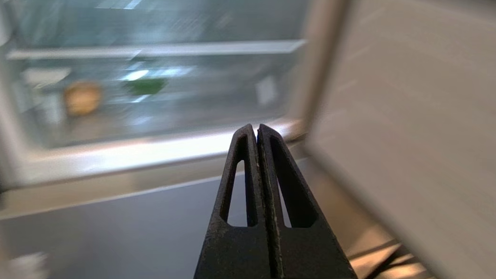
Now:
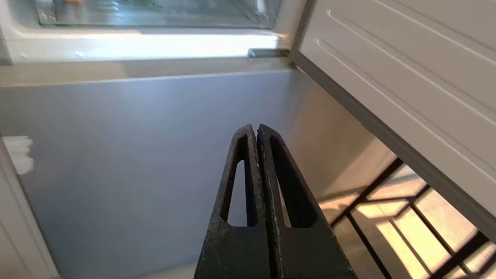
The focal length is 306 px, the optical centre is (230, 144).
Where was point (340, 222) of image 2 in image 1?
out of view
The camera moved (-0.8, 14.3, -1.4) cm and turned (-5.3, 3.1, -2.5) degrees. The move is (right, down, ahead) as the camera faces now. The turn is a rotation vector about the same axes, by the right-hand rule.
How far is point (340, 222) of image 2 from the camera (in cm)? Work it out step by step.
Match in image 1: out of view, so can't triangulate
Depth by eye ≈ 134.1 cm
